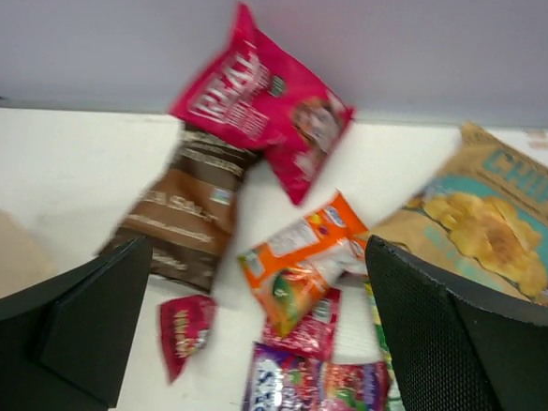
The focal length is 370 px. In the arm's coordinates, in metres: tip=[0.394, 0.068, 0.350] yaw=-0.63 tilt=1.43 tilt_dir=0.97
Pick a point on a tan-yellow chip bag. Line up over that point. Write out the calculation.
Tan-yellow chip bag: pixel (481, 219)
Going straight down, the gripper lands at: (317, 352)
Gap right in the picture ≈ 0.183 m
Gap up in the picture ≈ 0.109 m
Picture right, in the arm's axes = (cos(yaw), sin(yaw)) = (cos(-0.63), sin(-0.63)) = (0.808, -0.589)
Picture up, in the arm's axes = (-sin(yaw), cos(yaw)) = (0.589, 0.808)
Move = gap right · picture right + gap up · picture up = 0.183 · (0.808, -0.589) + 0.109 · (0.589, 0.808) = (0.212, -0.020) m
Goal = tip + move = (0.394, 0.068) + (0.212, -0.020) = (0.606, 0.048) m
Length of the move = √(0.212² + (-0.020)²) = 0.213 m
Lined up before the move (within 0.02 m)? 0.213 ≥ 0.02, so no
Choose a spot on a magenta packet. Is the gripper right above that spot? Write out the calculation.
Magenta packet: pixel (260, 110)
Going straight down, the gripper lands at: (317, 352)
Gap right in the picture ≈ -0.045 m
Gap up in the picture ≈ 0.296 m
Picture right, in the arm's axes = (cos(yaw), sin(yaw)) = (cos(-0.63), sin(-0.63)) = (0.808, -0.589)
Picture up, in the arm's axes = (-sin(yaw), cos(yaw)) = (0.589, 0.808)
Move = gap right · picture right + gap up · picture up = -0.045 · (0.808, -0.589) + 0.296 · (0.589, 0.808) = (0.138, 0.266) m
Goal = tip + move = (0.394, 0.068) + (0.138, 0.266) = (0.532, 0.334) m
Length of the move = √(0.138² + 0.266²) = 0.300 m
Lined up (within 0.02 m)? 0.300 ≥ 0.02, so no
